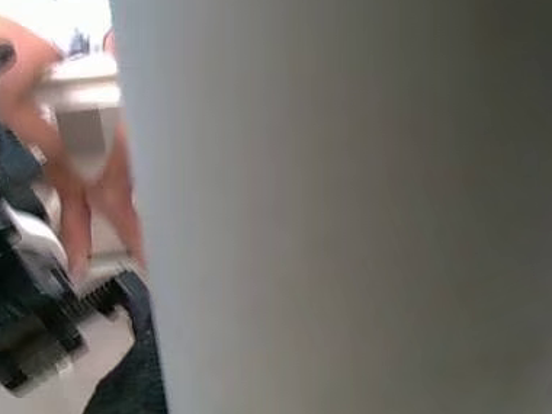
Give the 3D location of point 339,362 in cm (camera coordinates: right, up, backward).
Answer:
(0.6, -1.4, -5.1)

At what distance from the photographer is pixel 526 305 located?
47 mm

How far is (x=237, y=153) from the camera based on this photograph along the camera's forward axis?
0.159 ft

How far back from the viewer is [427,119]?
4.2 centimetres

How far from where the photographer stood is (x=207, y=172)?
0.05 metres

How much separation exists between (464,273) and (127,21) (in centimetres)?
3.6

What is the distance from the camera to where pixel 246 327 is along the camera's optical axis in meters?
0.06

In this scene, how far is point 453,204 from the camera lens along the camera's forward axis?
0.04m

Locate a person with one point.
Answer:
[44,5]

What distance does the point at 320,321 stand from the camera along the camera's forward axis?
1.99 inches

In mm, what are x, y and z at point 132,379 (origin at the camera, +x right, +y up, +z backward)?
(-17, -20, -69)

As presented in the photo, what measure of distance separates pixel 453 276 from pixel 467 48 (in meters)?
0.02

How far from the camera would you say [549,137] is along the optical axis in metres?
0.04
